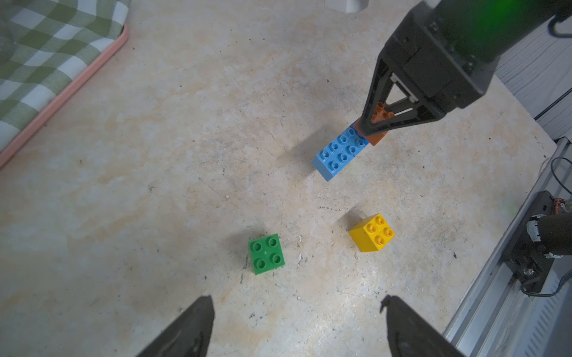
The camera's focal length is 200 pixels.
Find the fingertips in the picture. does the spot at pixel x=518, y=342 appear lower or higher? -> Lower
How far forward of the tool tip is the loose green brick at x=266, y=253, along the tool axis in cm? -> 9.0 centimetres
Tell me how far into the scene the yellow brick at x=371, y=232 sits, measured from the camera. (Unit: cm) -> 23.5 centimetres
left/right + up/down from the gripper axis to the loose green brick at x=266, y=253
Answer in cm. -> 2.6 centimetres left and 5.7 centimetres down
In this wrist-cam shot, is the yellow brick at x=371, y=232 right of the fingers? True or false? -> True
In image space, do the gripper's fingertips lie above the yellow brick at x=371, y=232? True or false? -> False
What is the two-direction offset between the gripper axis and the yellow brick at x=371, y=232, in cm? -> 9.1 centimetres right and 6.1 centimetres down
